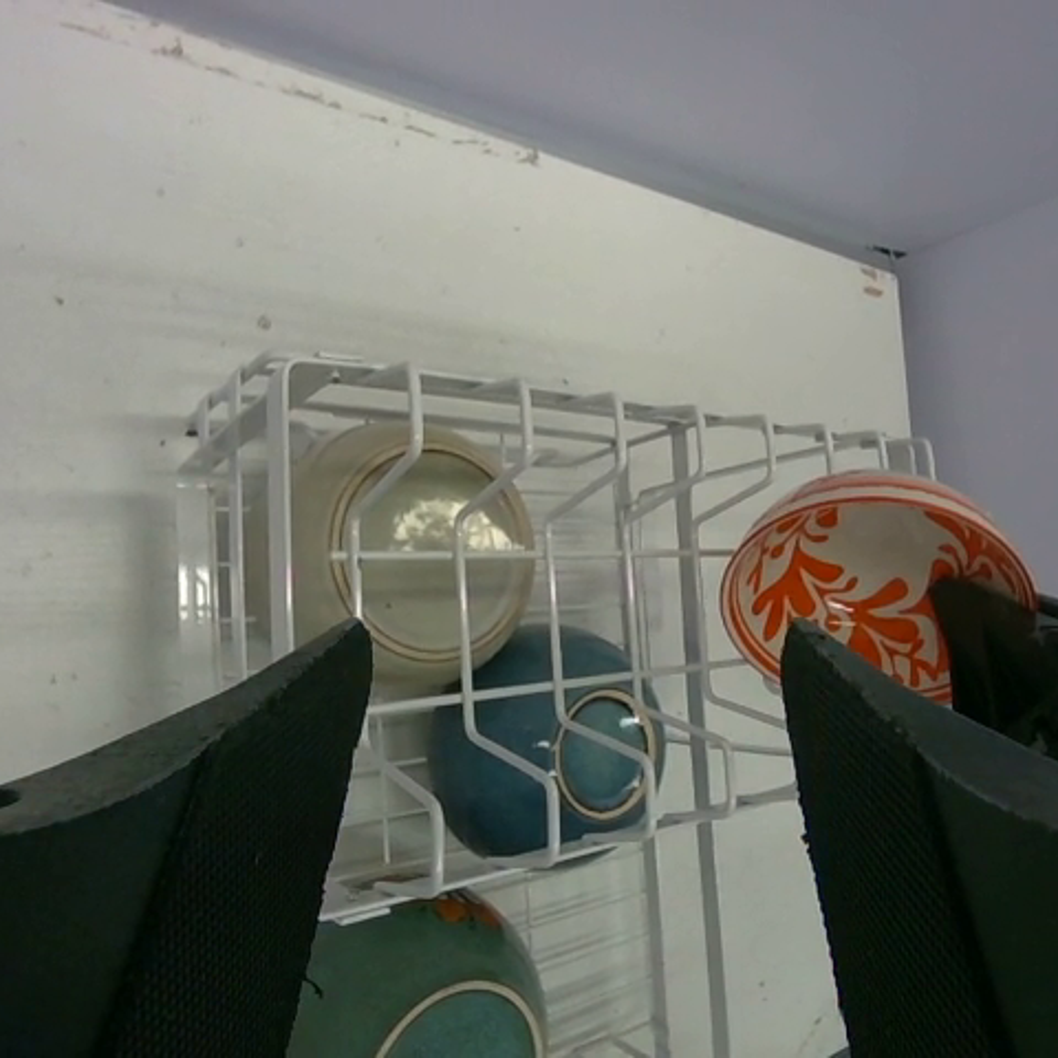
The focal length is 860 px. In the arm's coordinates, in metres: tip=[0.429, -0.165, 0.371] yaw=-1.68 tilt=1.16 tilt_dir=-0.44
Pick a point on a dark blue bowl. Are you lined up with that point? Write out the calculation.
Dark blue bowl: pixel (494, 805)
Where the gripper would land if lowered straight down: (152, 702)
Offset right in the picture ≈ 0.146 m
Offset up in the picture ≈ -0.049 m
Picture right, in the arm's axes = (cos(yaw), sin(yaw)) = (cos(-1.68), sin(-1.68)) = (-0.109, -0.994)
Picture up, in the arm's axes = (-sin(yaw), cos(yaw)) = (0.994, -0.109)
Move = offset right × picture right + offset up × picture up = 0.146 × (-0.109, -0.994) + (-0.049) × (0.994, -0.109) = (-0.065, -0.140) m
Goal = tip + move = (0.429, -0.165) + (-0.065, -0.140) = (0.364, -0.305) m
Distance to move = √((-0.065)² + (-0.140)²) = 0.154 m
Lined up (within 0.02 m)? 0.154 ≥ 0.02, so no
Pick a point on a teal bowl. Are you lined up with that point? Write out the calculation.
Teal bowl: pixel (435, 979)
Where the gripper would land if lowered straight down: (152, 702)
Offset right in the picture ≈ 0.106 m
Offset up in the picture ≈ -0.120 m
Picture right, in the arm's axes = (cos(yaw), sin(yaw)) = (cos(-1.68), sin(-1.68)) = (-0.109, -0.994)
Picture up, in the arm's axes = (-sin(yaw), cos(yaw)) = (0.994, -0.109)
Move = offset right × picture right + offset up × picture up = 0.106 × (-0.109, -0.994) + (-0.120) × (0.994, -0.109) = (-0.131, -0.092) m
Goal = tip + move = (0.429, -0.165) + (-0.131, -0.092) = (0.298, -0.257) m
Distance to move = √((-0.131)² + (-0.092)²) = 0.160 m
Lined up (within 0.02 m)? 0.160 ≥ 0.02, so no
